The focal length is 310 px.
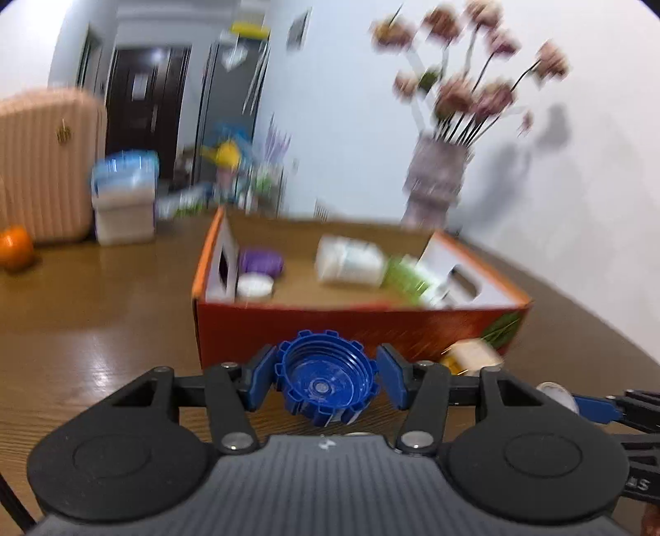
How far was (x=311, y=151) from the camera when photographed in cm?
166.8

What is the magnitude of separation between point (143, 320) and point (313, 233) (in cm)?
24.9

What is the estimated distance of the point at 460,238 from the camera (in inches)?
30.55

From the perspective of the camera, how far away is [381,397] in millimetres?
232

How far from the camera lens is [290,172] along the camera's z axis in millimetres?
1943

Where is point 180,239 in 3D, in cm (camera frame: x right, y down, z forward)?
(-23.5, -5.6, 44.1)

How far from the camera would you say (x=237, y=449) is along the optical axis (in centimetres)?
5.7

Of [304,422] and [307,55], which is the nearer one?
[304,422]

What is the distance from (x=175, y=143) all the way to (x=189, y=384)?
4.754 metres

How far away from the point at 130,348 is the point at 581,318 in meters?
0.700

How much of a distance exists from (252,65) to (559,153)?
2.836m

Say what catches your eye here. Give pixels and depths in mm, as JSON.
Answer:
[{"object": "blue ridged cap", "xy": [326, 384], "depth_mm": 140}, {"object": "red cardboard box", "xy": [359, 326], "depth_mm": 225}]

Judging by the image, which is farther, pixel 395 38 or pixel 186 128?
pixel 186 128

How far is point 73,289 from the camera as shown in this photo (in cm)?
26.6

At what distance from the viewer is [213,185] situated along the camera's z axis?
2693 millimetres

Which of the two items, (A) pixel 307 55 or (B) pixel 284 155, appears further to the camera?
(B) pixel 284 155

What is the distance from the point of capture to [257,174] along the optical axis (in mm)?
1924

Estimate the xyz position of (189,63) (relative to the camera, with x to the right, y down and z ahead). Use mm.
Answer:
(-2009, -3043, 3316)
